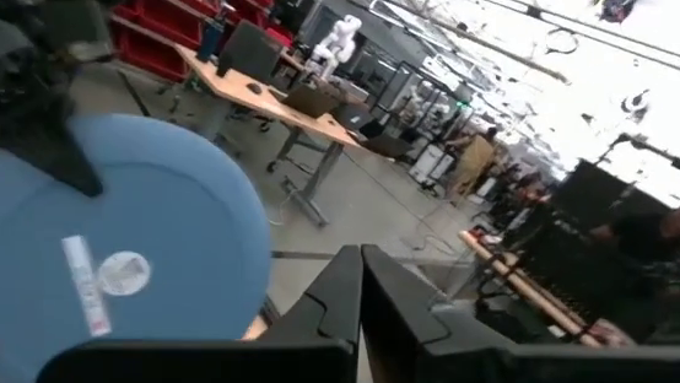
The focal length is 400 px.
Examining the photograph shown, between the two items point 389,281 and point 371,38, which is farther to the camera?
point 371,38

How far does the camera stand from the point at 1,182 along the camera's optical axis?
273 millimetres

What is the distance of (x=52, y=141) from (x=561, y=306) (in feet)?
7.969

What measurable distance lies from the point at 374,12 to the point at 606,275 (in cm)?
427.1

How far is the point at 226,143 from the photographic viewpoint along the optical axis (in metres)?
3.707

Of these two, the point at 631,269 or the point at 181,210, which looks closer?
the point at 181,210

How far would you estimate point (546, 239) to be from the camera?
88.43 inches

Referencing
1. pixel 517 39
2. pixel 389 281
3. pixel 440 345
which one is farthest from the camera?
pixel 517 39

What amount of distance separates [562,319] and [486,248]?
0.532 m

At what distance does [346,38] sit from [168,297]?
339.5 centimetres

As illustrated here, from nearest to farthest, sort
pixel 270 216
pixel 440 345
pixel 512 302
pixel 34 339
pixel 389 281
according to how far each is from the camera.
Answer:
1. pixel 440 345
2. pixel 389 281
3. pixel 34 339
4. pixel 512 302
5. pixel 270 216

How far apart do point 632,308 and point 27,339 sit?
268.5 cm

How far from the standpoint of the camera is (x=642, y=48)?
2.836 metres

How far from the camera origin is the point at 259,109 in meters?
2.349

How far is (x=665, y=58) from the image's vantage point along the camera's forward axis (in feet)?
8.955

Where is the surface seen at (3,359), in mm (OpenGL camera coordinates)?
(-255, -127, -286)

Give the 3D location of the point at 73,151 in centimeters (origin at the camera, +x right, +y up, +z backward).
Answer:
(-19.7, 2.9, -28.0)

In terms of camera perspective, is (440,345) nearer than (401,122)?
Yes

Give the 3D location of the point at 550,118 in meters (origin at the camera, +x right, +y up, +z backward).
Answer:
(2.405, 0.838, -4.632)

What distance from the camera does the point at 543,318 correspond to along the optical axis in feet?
7.586

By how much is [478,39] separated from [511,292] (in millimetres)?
3513

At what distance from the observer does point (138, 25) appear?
3.185 metres

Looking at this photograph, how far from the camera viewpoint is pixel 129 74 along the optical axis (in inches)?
143.91
